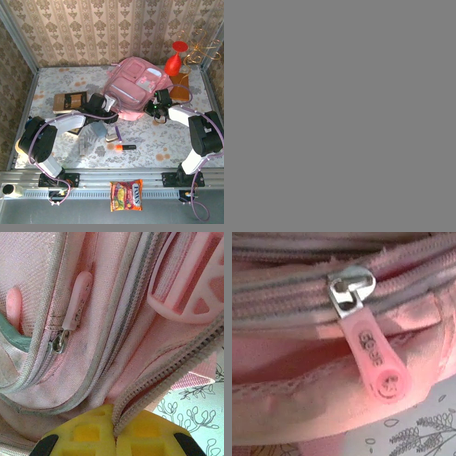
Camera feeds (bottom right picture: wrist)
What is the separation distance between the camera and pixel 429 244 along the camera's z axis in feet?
0.406

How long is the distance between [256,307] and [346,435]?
2.90 inches

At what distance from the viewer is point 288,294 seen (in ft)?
0.389

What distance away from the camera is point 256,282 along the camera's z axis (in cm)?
11.9

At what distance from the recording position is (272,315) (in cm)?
11.9

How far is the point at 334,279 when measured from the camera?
117mm

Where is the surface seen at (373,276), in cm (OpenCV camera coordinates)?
(1.0, -2.2, 11.8)

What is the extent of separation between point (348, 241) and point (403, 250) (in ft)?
0.079

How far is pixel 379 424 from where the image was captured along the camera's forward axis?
0.543 ft

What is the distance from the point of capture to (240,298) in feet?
0.387

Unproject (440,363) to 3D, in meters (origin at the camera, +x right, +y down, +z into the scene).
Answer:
(0.035, 0.007, 0.126)

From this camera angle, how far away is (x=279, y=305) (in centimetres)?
11.9

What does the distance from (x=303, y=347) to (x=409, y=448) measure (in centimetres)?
7.4

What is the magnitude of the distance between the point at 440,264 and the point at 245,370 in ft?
0.252

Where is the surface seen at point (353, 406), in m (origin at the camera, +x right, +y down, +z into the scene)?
(0.003, 0.021, 0.118)

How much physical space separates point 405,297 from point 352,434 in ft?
0.237

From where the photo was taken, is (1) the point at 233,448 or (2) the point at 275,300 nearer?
(2) the point at 275,300

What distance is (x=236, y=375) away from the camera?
129mm

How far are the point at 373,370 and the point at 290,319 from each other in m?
0.032
